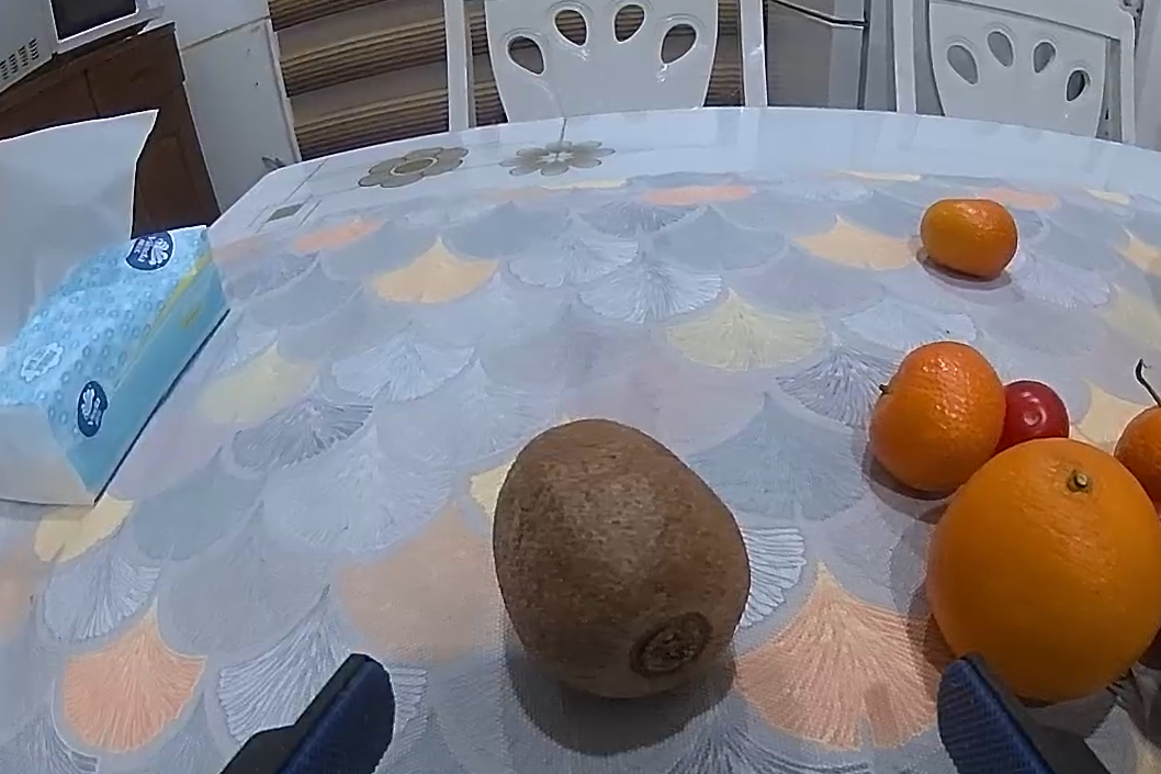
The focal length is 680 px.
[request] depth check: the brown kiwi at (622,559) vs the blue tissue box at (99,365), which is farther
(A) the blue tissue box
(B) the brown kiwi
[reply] (A)
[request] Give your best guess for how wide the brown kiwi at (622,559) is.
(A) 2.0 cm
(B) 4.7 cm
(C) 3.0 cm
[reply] (B)
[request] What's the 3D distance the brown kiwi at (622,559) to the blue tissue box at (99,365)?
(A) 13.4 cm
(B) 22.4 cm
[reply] (B)
